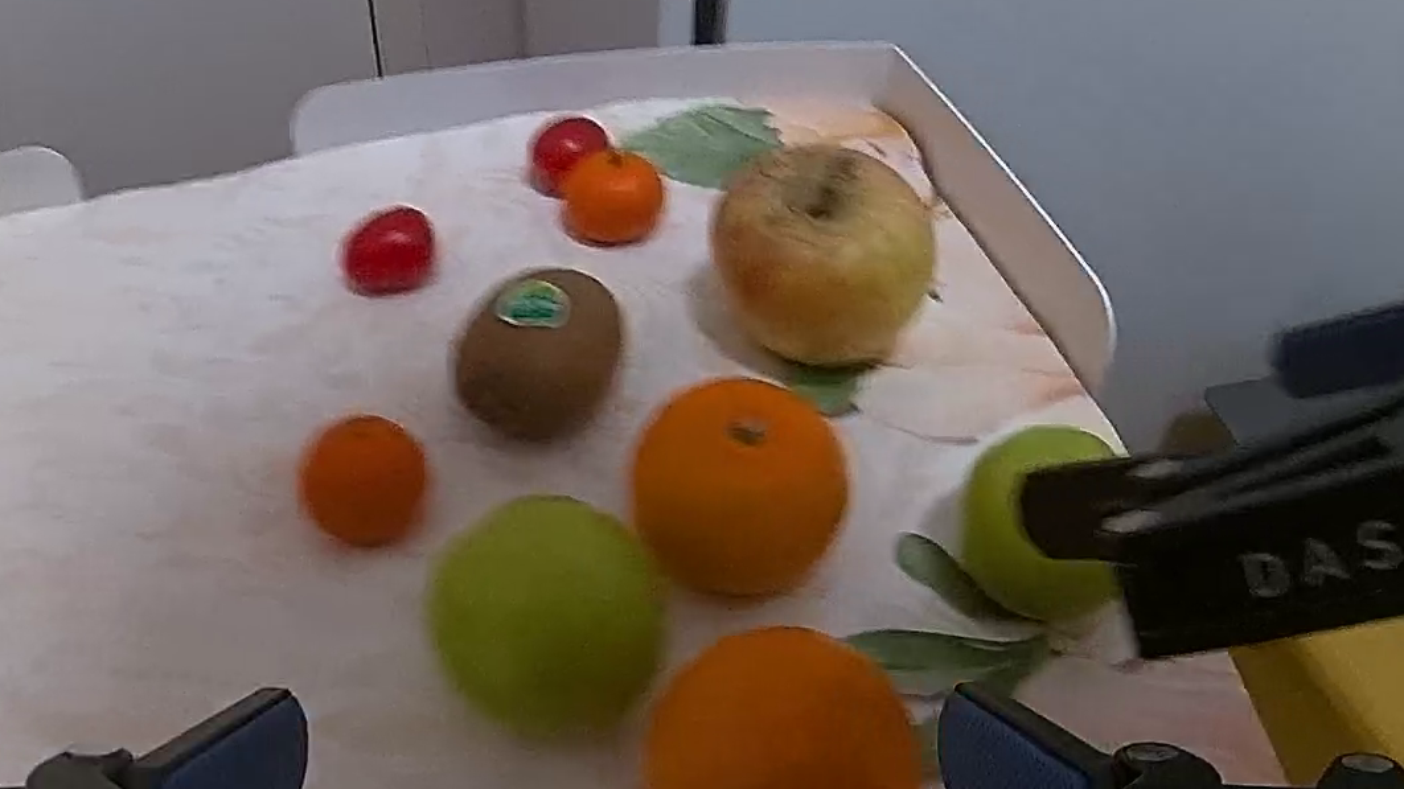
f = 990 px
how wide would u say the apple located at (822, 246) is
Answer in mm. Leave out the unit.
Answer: 70
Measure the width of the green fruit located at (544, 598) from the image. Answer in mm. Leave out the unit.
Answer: 53
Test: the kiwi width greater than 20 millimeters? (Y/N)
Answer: Y
